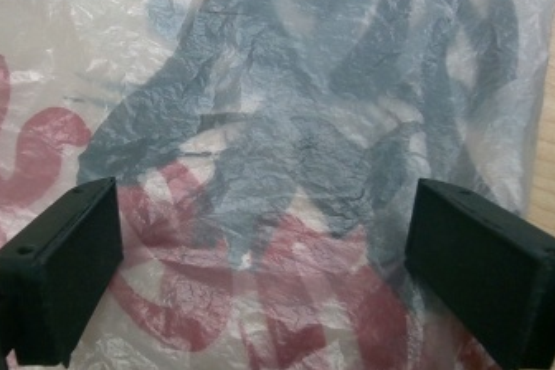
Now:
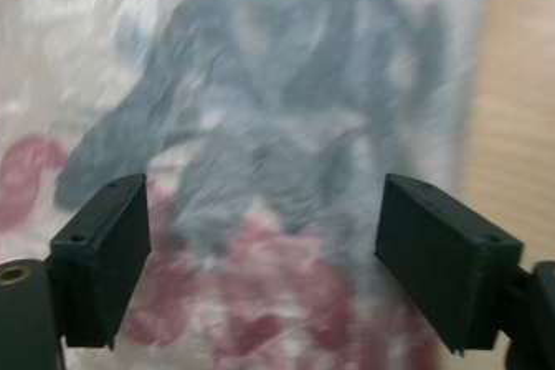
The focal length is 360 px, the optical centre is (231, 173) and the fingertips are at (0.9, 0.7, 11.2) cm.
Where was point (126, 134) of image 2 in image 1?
[156, 114]
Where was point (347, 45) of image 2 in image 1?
[401, 31]
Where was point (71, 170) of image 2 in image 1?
[96, 149]
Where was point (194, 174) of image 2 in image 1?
[231, 162]
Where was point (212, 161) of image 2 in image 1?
[251, 149]
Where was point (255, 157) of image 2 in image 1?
[298, 149]
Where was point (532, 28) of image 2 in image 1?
out of view
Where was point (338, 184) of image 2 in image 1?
[391, 184]
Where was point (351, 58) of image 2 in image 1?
[405, 46]
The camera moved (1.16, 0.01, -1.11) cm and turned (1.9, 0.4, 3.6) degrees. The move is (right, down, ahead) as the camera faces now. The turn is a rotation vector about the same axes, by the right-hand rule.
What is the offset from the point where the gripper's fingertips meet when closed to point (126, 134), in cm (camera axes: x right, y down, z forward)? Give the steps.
In image 1: (156, 114)
Lens distortion: small
With the camera's turn undone = (156, 114) rotated by (-1.9, -0.4, -3.6) degrees = (151, 131)
Shift in x = 151 - 126 = 25 px
Pixels from centre = 151 - 231 = -80 px
Depth = (focal length · move right - pixels from centre · move ahead) / shift = (360 · 1.16 - (-80) · (-1.11)) / 25 = (417.6 - 88.8) / 25 = 328.8 / 25 = 13.2 cm
Right of the camera = (x - centre x) · depth / focal length = (126 - 231) · 13.2 / 360 = -3.9 cm
Down from the camera = (y - centre y) · depth / focal length = (134 - 173) · 13.2 / 360 = -1.4 cm
From the fingertips = (right, down, depth) - fingertips = (-3.9, -1.4, 13.2) - (0.9, 0.7, 11.2) = (-4.8, -2.1, 2.0) cm
Would the fingertips close on that exact spot? no
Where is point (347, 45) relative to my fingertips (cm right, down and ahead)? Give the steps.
In image 1: (401, 31)
Lens distortion: small
With the camera's turn undone = (401, 31) rotated by (-1.9, -0.4, -3.6) degrees = (387, 35)
Shift in x = 387 - 347 = 40 px
Pixels from centre = 387 - 231 = 156 px
Depth = (focal length · move right - pixels from centre · move ahead) / shift = (360 · 1.16 - 156 · (-1.11)) / 40 = (417.6 - (-173.16)) / 40 = 590.76 / 40 = 14.8 cm
Right of the camera = (x - centre x) · depth / focal length = (347 - 231) · 14.8 / 360 = 4.8 cm
Down from the camera = (y - centre y) · depth / focal length = (45 - 173) · 14.8 / 360 = -5.3 cm
From the fingertips = (right, down, depth) - fingertips = (4.8, -5.3, 14.8) - (0.9, 0.7, 11.2) = (3.9, -6.0, 3.6) cm
Would the fingertips close on that exact spot? no
